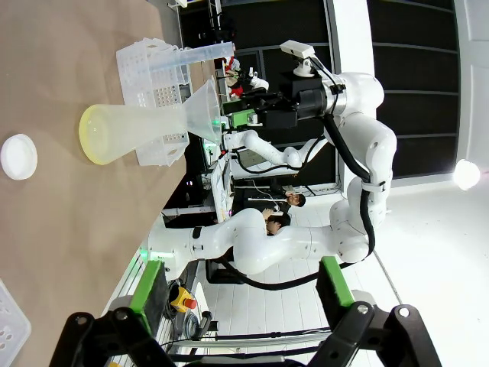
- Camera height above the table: 27.6 cm.
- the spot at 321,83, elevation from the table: 40.2 cm.
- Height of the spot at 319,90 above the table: 39.6 cm.
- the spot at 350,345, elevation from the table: 30.0 cm.
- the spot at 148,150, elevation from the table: 3.4 cm.
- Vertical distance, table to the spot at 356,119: 48.0 cm.
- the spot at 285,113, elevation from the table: 32.4 cm.
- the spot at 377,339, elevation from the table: 31.5 cm.
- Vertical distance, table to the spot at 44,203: 0.0 cm.
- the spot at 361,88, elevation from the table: 49.7 cm.
